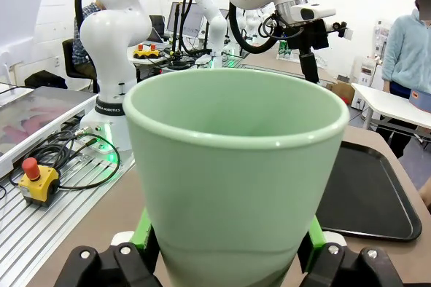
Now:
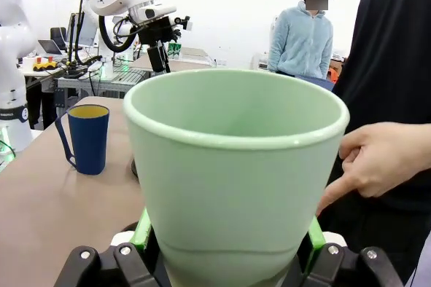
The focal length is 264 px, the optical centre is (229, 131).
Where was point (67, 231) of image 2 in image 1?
out of view
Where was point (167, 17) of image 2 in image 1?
[321, 21]
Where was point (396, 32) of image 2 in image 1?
out of view
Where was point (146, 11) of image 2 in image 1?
[302, 10]
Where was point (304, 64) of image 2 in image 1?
[418, 77]
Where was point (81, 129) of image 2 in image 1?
hidden
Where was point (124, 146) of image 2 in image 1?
hidden
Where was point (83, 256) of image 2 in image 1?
on the gripper
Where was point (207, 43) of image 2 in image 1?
hidden
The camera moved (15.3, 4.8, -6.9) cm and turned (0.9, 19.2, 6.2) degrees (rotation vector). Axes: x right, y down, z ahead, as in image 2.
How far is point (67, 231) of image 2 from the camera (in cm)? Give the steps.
Match in image 1: out of view, so can't triangulate
Depth ≈ 31.0 cm
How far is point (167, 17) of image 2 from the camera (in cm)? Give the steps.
Match in image 1: (321, 21)
Lens distortion: too large to triangulate
Depth ≈ 61.4 cm
